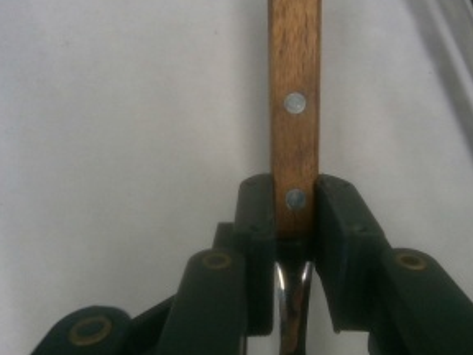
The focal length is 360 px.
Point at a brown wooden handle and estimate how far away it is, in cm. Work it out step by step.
Pixel: (289, 148)
Edge pixels: (271, 110), (317, 110)
Apparent size = 317 - 271 = 46 px
True size: about 1.1 cm
Depth = focal length * true size / apparent size = 360 * 1.1 / 46 = 8.6 cm
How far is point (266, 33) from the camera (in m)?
0.135
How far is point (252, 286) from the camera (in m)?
0.071
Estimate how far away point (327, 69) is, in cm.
13.4
